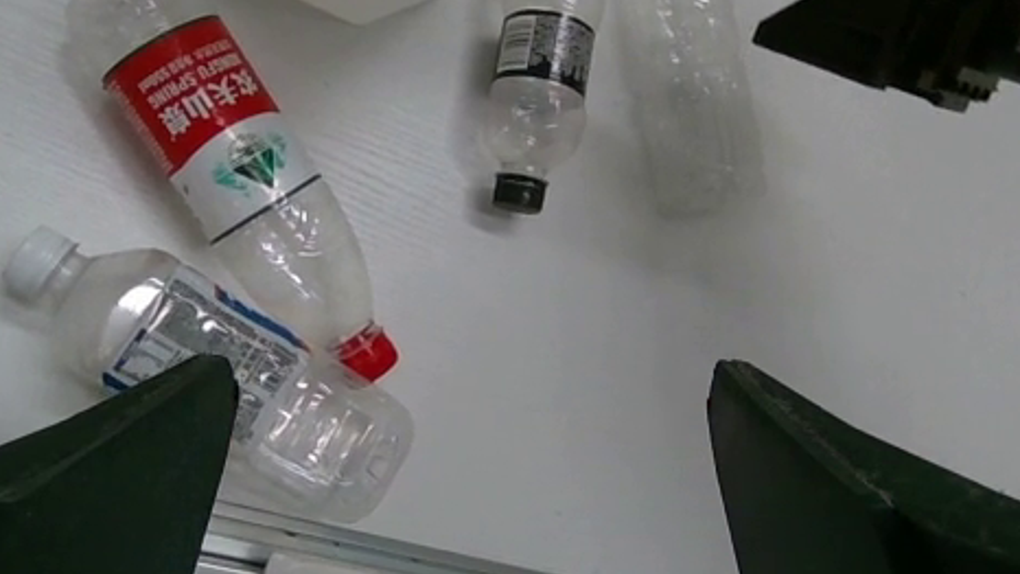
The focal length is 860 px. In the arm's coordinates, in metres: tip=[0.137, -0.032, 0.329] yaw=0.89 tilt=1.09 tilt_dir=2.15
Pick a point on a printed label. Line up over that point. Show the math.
Printed label: at (195, 97)
Where the gripper would land: (166, 378)
Gap right in the picture ≈ -0.002 m
Gap up in the picture ≈ 0.127 m
Picture right, in the arm's axes = (cos(yaw), sin(yaw)) = (cos(0.89), sin(0.89)) = (0.629, 0.777)
Picture up, in the arm's axes = (-sin(yaw), cos(yaw)) = (-0.777, 0.629)
Move = gap right · picture right + gap up · picture up = -0.002 · (0.629, 0.777) + 0.127 · (-0.777, 0.629) = (-0.100, 0.078) m
New position = tip + move = (0.137, -0.032) + (-0.100, 0.078) = (0.037, 0.046) m
Length of the move = √((-0.100)² + 0.078²) = 0.127 m
Lined up before the move (within 0.02 m)? 0.127 ≥ 0.02, so no
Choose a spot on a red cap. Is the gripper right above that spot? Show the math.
Red cap: at (366, 353)
Where the gripper would land: (166, 378)
Gap right in the picture ≈ 0.091 m
Gap up in the picture ≈ 0.013 m
Picture right, in the arm's axes = (cos(yaw), sin(yaw)) = (cos(0.89), sin(0.89)) = (0.629, 0.777)
Picture up, in the arm's axes = (-sin(yaw), cos(yaw)) = (-0.777, 0.629)
Move = gap right · picture right + gap up · picture up = 0.091 · (0.629, 0.777) + 0.013 · (-0.777, 0.629) = (0.047, 0.079) m
New position = tip + move = (0.137, -0.032) + (0.047, 0.079) = (0.184, 0.047) m
Length of the move = √(0.047² + 0.079²) = 0.092 m
Lined up (within 0.02 m)? 0.092 ≥ 0.02, so no
